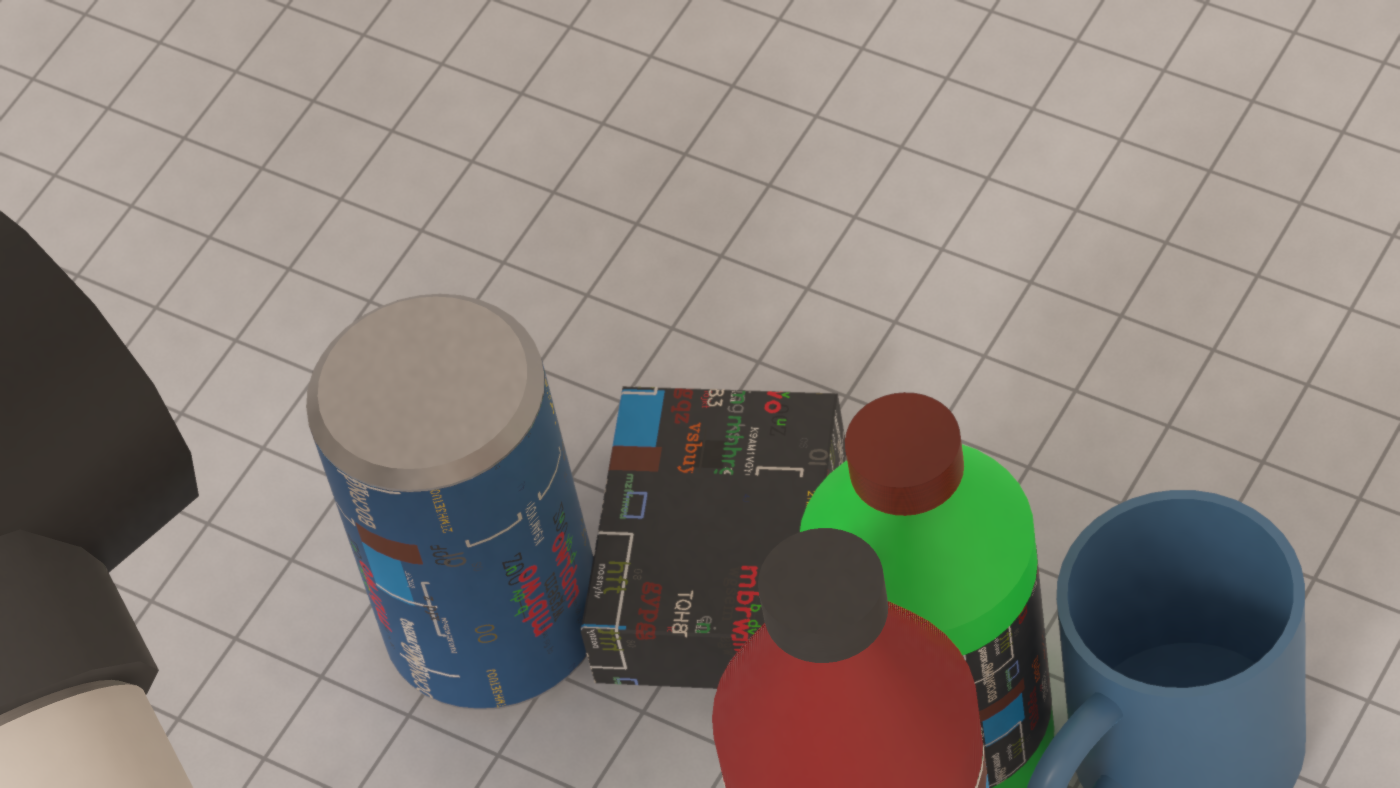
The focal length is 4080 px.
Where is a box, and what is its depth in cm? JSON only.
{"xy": [698, 524], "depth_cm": 118.4}
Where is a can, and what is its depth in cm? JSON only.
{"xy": [455, 497], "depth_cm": 110.0}
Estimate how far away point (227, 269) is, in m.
1.301
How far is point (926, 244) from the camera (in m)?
1.272
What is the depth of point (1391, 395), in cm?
121.7
